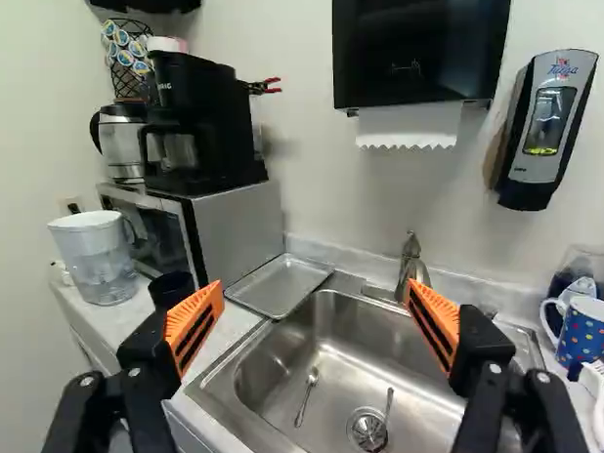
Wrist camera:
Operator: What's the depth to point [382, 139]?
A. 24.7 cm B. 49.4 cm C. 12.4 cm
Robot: B
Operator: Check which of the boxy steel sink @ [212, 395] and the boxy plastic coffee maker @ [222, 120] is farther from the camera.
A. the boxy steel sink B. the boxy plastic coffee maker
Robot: B
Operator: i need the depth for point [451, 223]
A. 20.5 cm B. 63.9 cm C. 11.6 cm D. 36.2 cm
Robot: B
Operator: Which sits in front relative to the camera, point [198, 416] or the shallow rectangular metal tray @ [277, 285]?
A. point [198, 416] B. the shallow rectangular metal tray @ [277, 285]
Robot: A
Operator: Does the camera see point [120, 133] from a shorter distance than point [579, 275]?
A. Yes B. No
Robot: B
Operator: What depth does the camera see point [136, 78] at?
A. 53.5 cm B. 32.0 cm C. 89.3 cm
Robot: C
